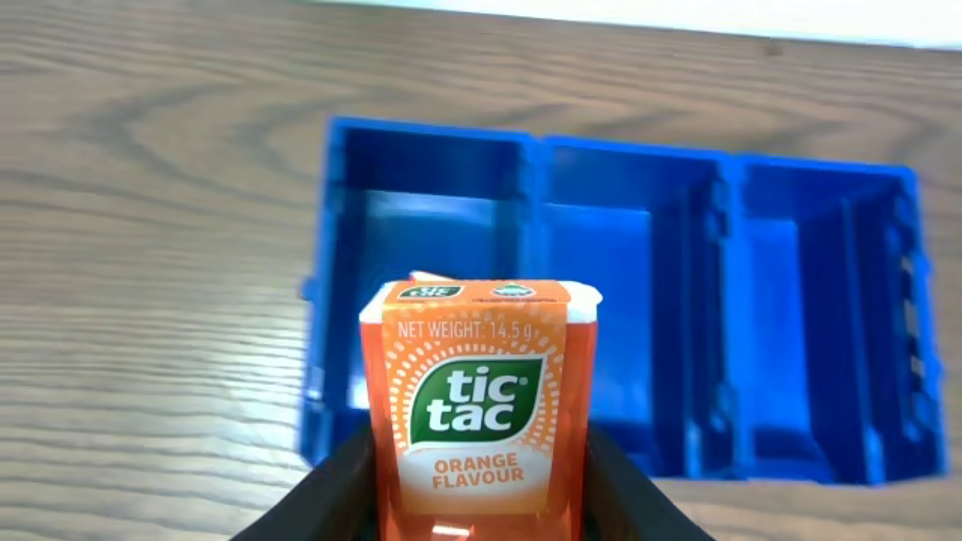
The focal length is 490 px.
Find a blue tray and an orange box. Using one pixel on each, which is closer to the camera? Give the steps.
Blue tray: at (786, 338), depth ≈ 31.0 cm
Orange box: at (478, 346), depth ≈ 7.6 cm
Compare the depths: 7.6 < 31.0
Closer to the camera: orange box
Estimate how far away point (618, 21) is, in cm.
34.1
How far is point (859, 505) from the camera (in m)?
0.299
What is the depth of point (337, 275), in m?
0.232
